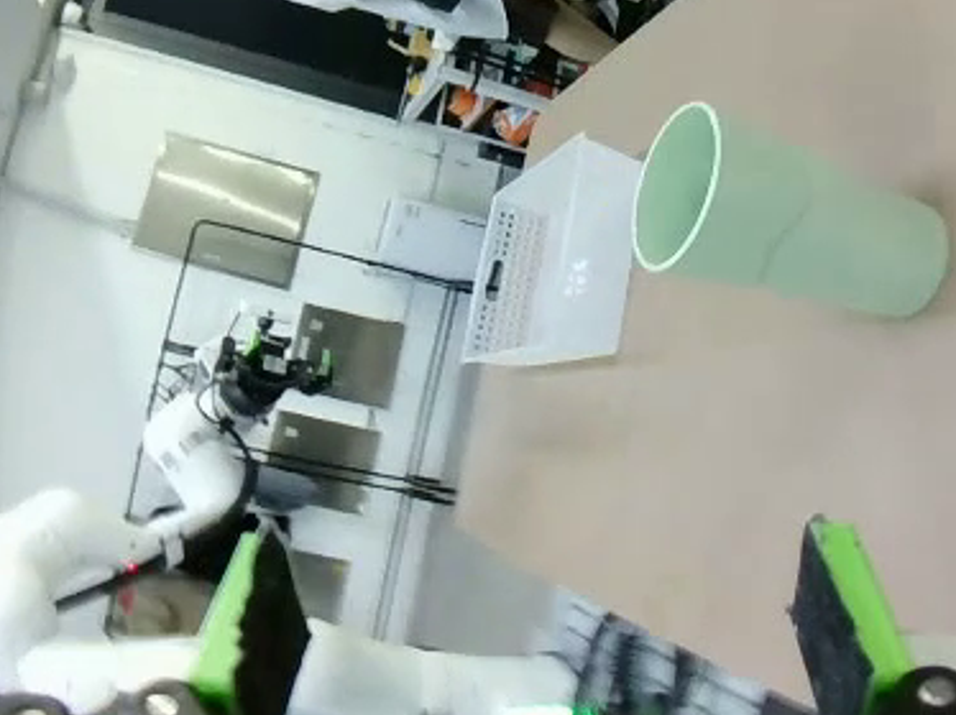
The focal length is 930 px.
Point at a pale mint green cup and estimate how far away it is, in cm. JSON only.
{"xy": [740, 208], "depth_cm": 41.2}
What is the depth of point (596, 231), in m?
0.854
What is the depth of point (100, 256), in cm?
401.4
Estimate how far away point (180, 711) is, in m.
0.088
